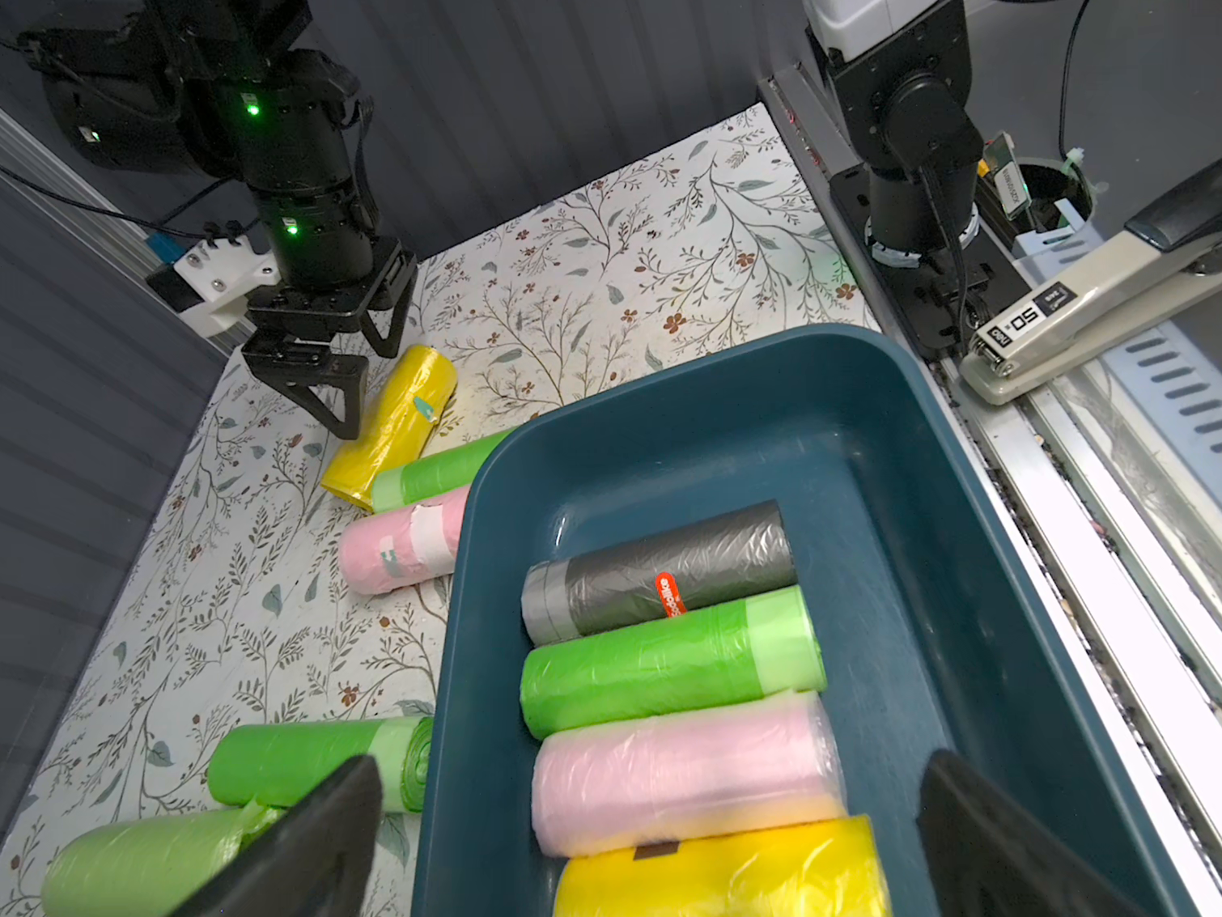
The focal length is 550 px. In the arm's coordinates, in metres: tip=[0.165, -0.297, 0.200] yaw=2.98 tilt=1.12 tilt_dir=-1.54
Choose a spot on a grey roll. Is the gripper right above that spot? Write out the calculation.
Grey roll: at (655, 564)
Where the gripper would land: (787, 834)
Gap right in the image: about -0.052 m
Gap up in the image: about 0.113 m
Image right, in the arm's axes = (cos(yaw), sin(yaw)) = (cos(2.98), sin(2.98)) = (-0.987, 0.161)
Image up, in the arm's axes = (-sin(yaw), cos(yaw)) = (-0.161, -0.987)
Move = gap right * image right + gap up * image up = -0.052 * (-0.987, 0.161) + 0.113 * (-0.161, -0.987) = (0.033, -0.120) m
Target = tip + move = (0.165, -0.297) + (0.033, -0.120) = (0.198, -0.417) m
Distance to move = sqrt(0.033^2 + (-0.120)^2) = 0.124 m
Lined up (within 0.02 m)? 0.124 >= 0.02, so no
